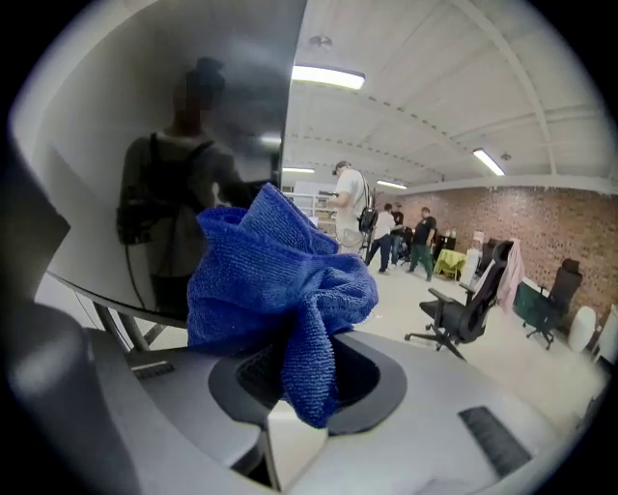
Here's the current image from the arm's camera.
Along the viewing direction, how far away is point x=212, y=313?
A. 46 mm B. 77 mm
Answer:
B
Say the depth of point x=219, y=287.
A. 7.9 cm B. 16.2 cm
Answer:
A
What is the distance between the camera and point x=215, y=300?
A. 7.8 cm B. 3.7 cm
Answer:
A
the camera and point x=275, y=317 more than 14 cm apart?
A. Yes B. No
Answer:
B
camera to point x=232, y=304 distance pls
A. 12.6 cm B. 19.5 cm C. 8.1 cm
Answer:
C
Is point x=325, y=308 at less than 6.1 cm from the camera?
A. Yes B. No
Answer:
B
